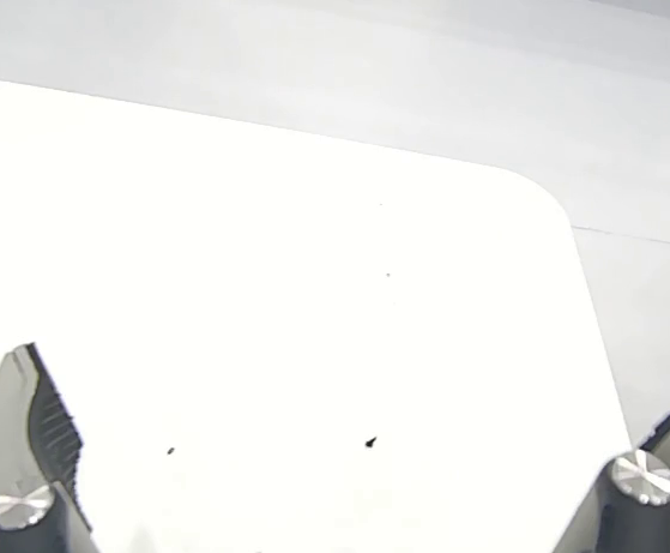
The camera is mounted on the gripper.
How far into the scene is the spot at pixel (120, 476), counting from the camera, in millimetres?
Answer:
Around 244 millimetres.
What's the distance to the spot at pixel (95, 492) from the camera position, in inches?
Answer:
Around 9.4 inches.
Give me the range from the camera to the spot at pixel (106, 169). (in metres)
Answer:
Around 0.373 metres.
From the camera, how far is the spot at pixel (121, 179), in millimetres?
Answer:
Around 369 millimetres.
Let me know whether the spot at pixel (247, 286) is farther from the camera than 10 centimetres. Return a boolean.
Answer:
True
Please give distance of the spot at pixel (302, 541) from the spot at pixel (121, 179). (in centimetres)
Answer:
Around 24.9 centimetres.
